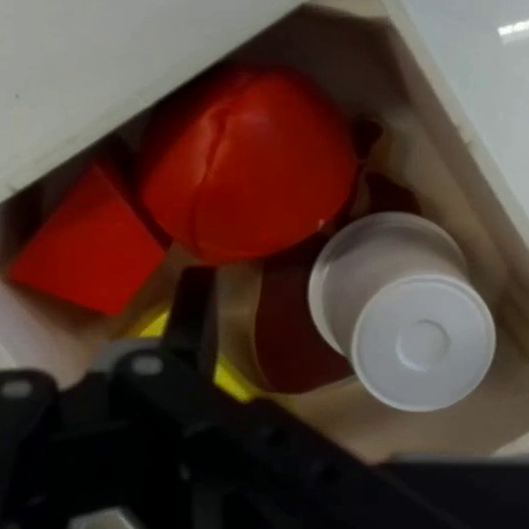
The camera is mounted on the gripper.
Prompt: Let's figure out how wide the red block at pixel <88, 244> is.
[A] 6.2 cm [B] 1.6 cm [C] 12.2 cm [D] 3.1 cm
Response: [D] 3.1 cm

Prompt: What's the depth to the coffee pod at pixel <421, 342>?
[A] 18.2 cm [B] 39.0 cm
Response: [A] 18.2 cm

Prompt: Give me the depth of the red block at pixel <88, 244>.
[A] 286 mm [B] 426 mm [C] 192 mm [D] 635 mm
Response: [C] 192 mm

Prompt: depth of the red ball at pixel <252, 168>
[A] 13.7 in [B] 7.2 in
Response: [B] 7.2 in

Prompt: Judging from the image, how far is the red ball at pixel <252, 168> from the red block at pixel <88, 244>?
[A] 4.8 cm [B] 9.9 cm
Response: [A] 4.8 cm

